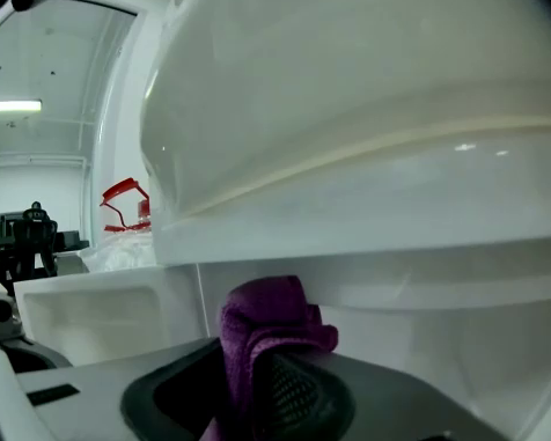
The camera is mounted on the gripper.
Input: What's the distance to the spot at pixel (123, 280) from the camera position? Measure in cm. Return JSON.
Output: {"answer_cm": 11.1}
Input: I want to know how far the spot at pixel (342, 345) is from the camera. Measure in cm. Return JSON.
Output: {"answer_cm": 21.2}
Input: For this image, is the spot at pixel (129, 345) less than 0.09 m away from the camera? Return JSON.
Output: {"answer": false}
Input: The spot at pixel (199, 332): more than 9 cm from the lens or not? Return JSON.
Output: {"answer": true}
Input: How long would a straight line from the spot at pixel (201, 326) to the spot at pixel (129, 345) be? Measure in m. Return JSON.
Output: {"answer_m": 0.104}
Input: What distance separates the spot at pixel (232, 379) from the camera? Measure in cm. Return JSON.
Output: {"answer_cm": 7.2}
